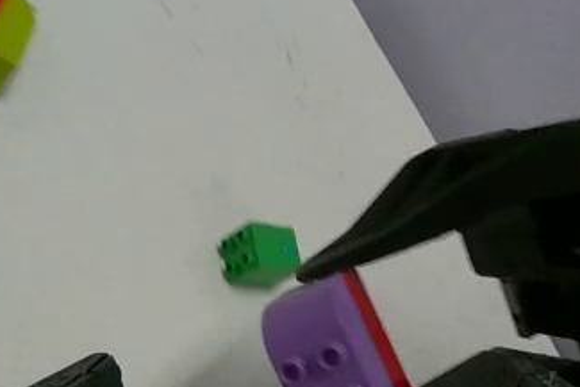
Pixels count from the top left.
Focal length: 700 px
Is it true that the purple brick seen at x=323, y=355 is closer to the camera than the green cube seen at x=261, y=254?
Yes.
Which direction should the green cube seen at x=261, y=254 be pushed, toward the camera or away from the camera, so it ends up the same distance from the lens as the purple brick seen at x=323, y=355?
Toward the camera.
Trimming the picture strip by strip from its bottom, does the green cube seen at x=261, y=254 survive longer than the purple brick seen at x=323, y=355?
Yes.
